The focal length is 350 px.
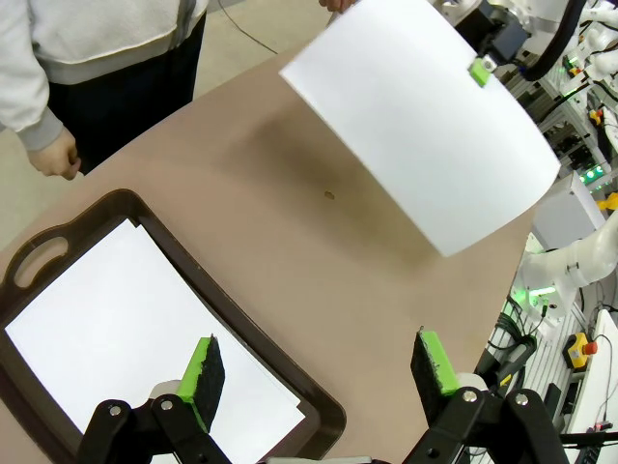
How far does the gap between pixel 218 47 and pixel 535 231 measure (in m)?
2.216

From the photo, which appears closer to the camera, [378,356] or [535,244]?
[378,356]

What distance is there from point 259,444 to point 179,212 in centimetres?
29.2

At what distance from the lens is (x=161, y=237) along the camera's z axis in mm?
375

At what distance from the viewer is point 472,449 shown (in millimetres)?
584

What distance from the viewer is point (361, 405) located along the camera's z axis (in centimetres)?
40.7

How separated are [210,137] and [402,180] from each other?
264 millimetres

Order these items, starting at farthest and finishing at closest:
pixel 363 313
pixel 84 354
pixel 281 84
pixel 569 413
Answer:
pixel 569 413 > pixel 281 84 > pixel 363 313 > pixel 84 354

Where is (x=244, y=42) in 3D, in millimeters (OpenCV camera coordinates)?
(-375, -1118, 1798)

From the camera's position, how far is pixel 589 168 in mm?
1674

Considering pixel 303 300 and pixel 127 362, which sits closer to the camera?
pixel 127 362

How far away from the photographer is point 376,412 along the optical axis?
16.14 inches

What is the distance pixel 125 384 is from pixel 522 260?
91.5 centimetres

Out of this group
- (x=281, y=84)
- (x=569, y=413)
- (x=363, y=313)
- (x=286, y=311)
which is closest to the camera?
(x=286, y=311)

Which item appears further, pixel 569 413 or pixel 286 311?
pixel 569 413

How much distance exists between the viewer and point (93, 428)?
3.20 inches

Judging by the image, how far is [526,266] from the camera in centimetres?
78.5

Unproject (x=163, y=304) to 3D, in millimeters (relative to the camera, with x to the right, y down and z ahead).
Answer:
(-163, 79, 362)

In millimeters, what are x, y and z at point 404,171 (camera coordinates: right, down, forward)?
(105, -69, 372)

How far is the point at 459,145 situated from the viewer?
1.108 feet

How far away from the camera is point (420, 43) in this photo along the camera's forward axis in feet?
1.007

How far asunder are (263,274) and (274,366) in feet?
0.371

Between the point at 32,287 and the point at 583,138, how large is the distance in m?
2.326
